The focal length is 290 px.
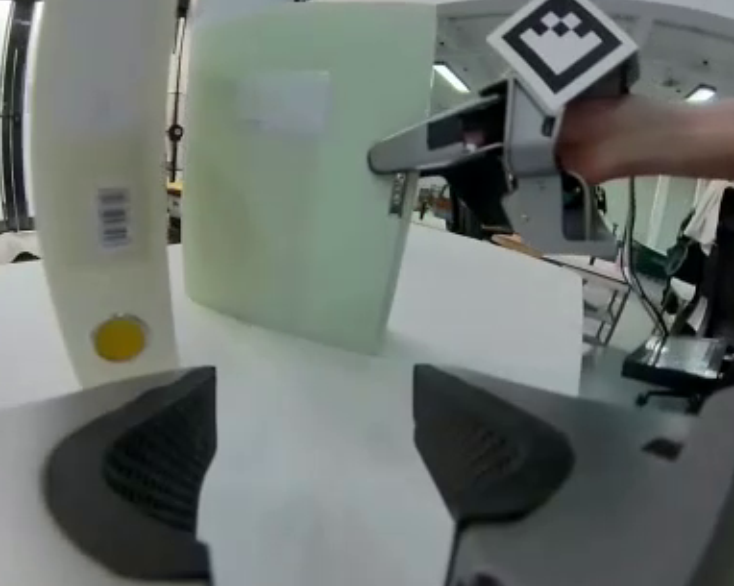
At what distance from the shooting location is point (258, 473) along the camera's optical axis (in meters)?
0.163

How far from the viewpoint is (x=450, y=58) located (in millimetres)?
3142

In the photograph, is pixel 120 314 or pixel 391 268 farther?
pixel 391 268

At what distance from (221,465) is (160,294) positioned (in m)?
0.113

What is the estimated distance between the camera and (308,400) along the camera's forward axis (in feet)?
0.741

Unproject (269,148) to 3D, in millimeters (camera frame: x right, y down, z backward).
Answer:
(-85, -128, -226)

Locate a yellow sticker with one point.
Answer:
[118,337]

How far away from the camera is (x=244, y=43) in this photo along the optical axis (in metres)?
0.187

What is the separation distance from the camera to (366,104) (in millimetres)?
205

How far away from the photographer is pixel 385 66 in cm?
19.1

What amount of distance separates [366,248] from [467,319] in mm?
201

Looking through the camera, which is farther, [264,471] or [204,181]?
[204,181]

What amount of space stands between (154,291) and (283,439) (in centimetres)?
13.0

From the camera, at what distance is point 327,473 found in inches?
6.87

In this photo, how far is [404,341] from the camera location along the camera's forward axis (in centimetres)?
32.3

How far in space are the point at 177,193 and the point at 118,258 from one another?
267.1 centimetres

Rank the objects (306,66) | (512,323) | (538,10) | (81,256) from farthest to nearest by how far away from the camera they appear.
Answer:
(512,323)
(306,66)
(538,10)
(81,256)

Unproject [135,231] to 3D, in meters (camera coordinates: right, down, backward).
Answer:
(-0.105, -0.024, -0.104)

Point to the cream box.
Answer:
(110,106)
